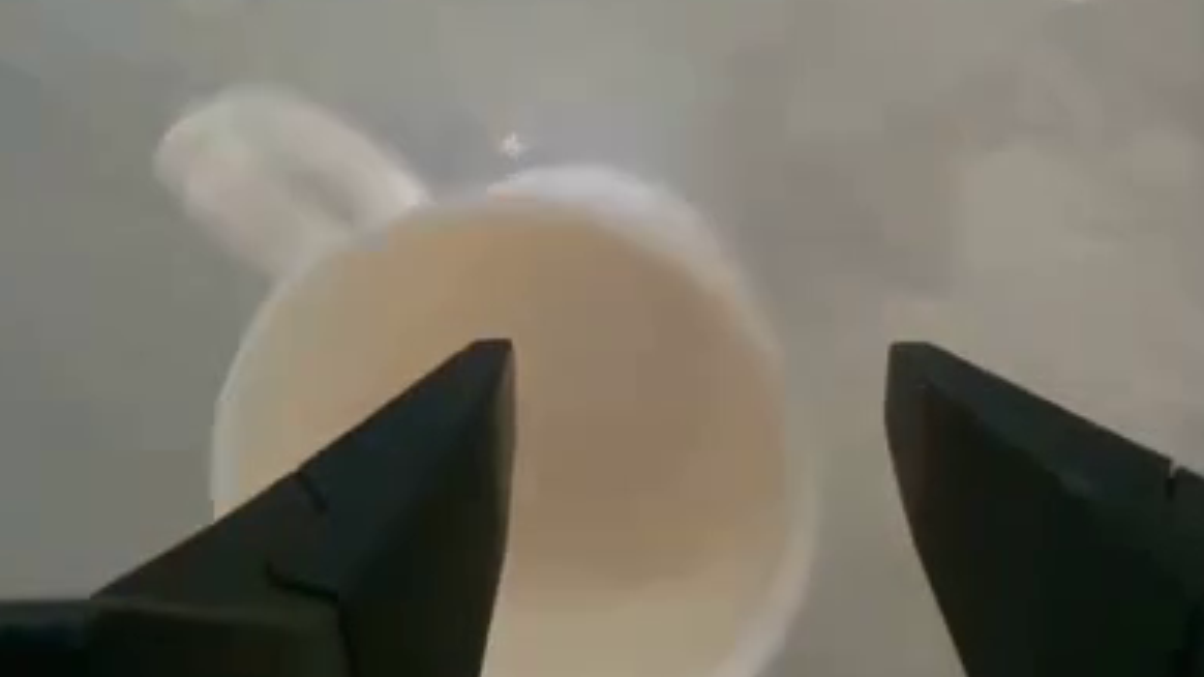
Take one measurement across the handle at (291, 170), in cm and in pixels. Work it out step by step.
True size: about 4.2 cm
Opposite edges: (220, 242), (343, 119)
Size in the image = sqrt((343 - 220)^2 + (242 - 119)^2) = 174 px
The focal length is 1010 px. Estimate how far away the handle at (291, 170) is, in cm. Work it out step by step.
Depth = focal length * true size / size in the image = 1010 * 4.2 / 174 = 24.4 cm
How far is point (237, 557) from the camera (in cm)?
6.3
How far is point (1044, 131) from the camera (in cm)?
22.2
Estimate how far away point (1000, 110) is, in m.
0.222
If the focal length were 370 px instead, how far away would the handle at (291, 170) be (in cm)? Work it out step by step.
Depth = focal length * true size / size in the image = 370 * 4.2 / 174 = 8.9 cm
